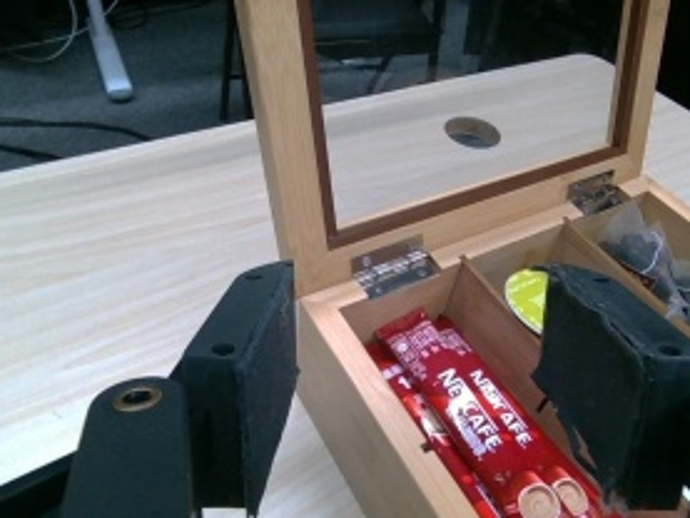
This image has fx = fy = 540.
Input: What does the hinge located at <392, 267> measure across? (Unit: m)
Output: around 0.018m
Input: So how far is the box located at <506, 222> from the hinge located at <392, 267>? (Unit: m)
Output: around 0.070m
